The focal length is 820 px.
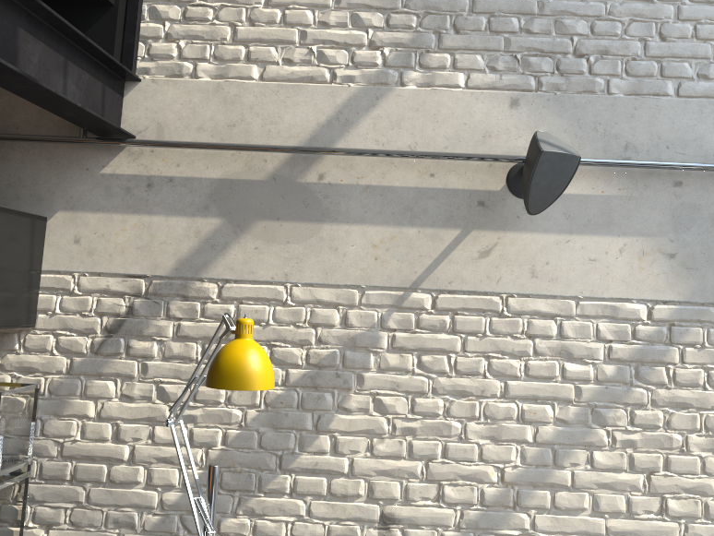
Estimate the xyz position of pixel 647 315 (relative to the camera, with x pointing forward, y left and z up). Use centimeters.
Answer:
(304, -109, -18)

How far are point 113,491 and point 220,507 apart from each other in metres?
0.40

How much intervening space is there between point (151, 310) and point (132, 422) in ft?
1.38

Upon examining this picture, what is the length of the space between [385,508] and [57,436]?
1251mm

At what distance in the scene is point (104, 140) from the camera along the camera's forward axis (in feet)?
10.4

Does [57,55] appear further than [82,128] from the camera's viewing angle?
No

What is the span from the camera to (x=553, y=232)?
10.1 feet

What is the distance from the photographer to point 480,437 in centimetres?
307

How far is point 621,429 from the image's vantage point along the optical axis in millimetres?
3017

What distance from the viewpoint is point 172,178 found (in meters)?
3.20

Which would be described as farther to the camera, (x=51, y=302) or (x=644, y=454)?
(x=51, y=302)

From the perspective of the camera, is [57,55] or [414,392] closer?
[57,55]

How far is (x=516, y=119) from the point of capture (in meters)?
3.09

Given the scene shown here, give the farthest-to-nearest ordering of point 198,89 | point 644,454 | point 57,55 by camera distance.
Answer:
1. point 198,89
2. point 644,454
3. point 57,55

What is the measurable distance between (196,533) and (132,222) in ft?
3.87

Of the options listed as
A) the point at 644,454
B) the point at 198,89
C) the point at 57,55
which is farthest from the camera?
the point at 198,89

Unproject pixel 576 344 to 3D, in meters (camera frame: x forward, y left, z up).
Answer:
(3.04, -0.82, -0.28)

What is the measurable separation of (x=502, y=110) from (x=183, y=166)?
4.14ft

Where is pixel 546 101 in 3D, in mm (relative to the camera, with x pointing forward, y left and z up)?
(3088, -734, 641)

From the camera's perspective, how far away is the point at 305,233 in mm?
3145

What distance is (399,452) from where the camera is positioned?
3.08 m

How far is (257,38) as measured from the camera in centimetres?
320

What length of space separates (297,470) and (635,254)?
1493 millimetres
